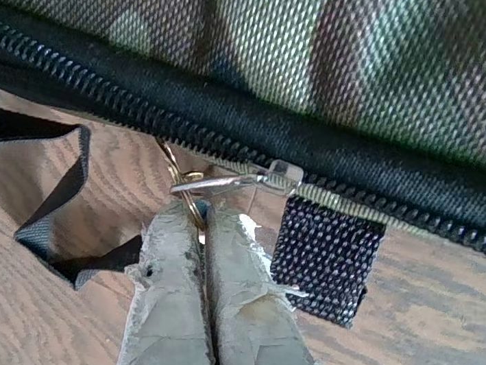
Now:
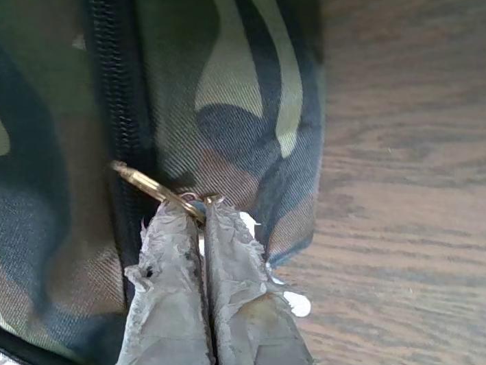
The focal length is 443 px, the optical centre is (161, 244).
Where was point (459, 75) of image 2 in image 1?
out of view
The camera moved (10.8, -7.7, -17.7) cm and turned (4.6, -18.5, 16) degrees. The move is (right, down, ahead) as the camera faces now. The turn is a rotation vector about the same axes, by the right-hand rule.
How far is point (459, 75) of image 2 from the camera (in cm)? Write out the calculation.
In image 1: out of view, so can't triangulate
Depth by eye ≈ 20.8 cm
